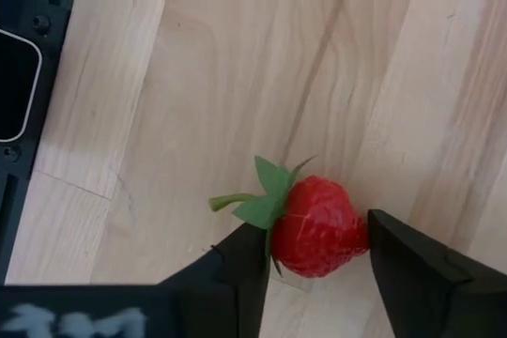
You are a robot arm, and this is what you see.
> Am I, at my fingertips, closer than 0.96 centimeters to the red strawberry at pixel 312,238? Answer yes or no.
No.
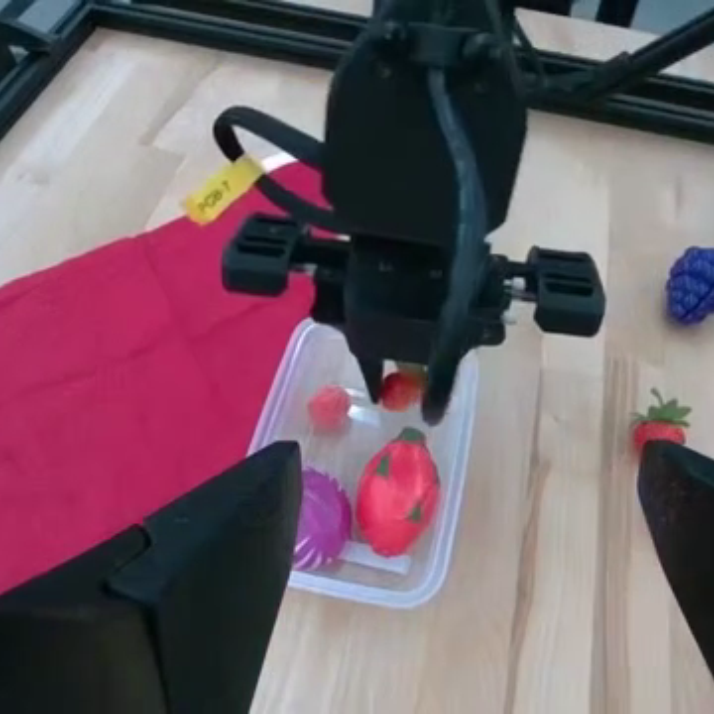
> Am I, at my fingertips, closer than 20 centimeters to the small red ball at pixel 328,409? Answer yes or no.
No.
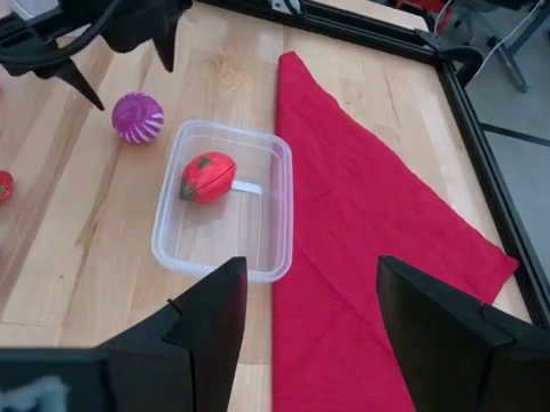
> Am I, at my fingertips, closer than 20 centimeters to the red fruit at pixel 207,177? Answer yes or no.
No.
